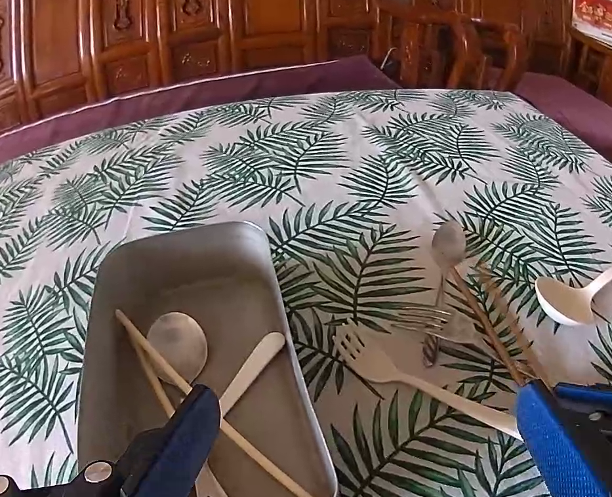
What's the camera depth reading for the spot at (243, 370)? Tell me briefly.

About 0.242m.

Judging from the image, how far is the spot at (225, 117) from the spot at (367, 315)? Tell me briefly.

Approximately 0.411m.

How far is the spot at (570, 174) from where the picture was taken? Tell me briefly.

About 0.441m.

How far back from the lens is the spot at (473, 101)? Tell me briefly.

0.627m from the camera.

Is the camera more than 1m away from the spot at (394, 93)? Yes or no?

No

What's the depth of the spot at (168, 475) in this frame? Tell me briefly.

I'd say 0.079m.

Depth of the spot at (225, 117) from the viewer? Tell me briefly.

Maybe 0.569m.

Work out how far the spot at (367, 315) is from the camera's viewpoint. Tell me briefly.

Close to 0.282m.

